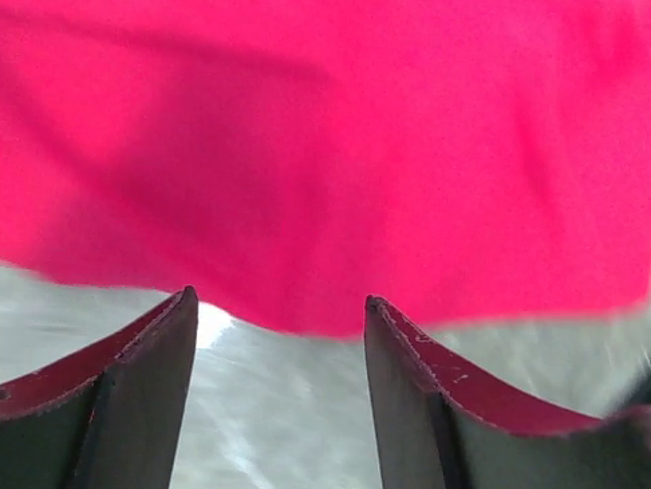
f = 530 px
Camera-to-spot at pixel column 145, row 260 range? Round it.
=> about 20 centimeters
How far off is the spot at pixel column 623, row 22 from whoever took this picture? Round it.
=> about 24 centimeters
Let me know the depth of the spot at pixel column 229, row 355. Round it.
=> about 23 centimeters
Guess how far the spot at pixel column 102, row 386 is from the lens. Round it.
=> about 8 centimeters
